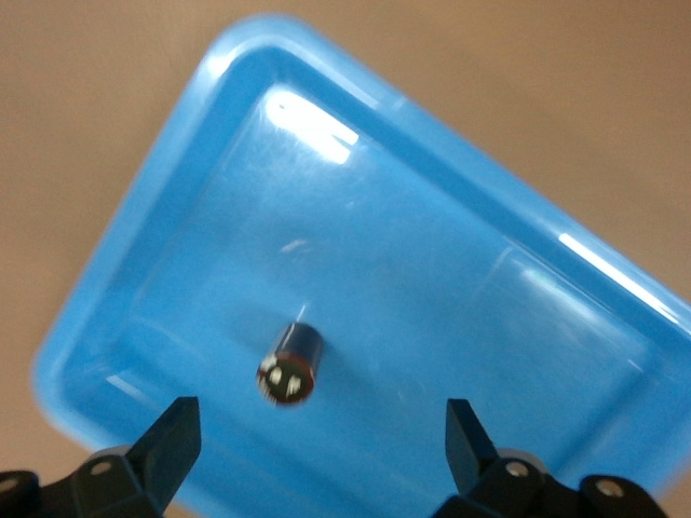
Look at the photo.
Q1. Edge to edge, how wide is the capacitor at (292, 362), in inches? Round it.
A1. ~1 inch.

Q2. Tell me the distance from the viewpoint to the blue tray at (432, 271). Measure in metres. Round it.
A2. ~0.24 metres.

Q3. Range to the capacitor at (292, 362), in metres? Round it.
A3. ~0.21 metres.

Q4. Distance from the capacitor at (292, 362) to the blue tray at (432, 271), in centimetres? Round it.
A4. ~10 centimetres.

